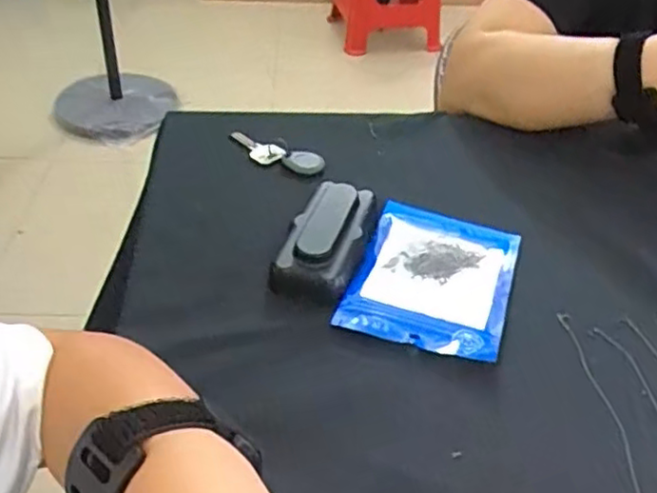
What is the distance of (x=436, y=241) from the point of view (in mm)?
476

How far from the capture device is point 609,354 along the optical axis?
0.404 meters

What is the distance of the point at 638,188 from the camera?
519 millimetres

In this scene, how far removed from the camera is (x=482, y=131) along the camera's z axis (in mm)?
591

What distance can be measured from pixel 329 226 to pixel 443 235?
0.304 ft

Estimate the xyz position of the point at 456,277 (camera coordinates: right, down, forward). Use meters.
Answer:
(0.086, 0.021, 0.455)

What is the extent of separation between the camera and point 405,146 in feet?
1.910

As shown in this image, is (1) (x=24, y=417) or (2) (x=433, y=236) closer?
(1) (x=24, y=417)

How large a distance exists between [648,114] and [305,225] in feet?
0.953

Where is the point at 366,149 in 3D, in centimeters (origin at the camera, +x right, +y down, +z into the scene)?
(3.2, -8.2, 57.9)

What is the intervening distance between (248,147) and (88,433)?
1.167ft

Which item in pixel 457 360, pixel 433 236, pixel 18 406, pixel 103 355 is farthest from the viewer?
pixel 433 236

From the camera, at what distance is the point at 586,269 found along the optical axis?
0.457m

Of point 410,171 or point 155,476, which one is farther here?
point 410,171

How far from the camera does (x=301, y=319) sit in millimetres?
415

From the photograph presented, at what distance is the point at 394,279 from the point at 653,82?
0.254 metres

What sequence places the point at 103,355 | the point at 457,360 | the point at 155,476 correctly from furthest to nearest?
the point at 457,360, the point at 103,355, the point at 155,476

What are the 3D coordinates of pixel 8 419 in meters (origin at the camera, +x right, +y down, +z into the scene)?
(-0.124, 0.067, 0.261)

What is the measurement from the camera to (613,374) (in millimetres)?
391

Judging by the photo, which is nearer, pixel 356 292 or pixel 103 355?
pixel 103 355

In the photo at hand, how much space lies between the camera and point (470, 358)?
0.387m

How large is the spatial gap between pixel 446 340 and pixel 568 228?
0.157 metres

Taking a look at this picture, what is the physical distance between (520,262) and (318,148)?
0.190 meters
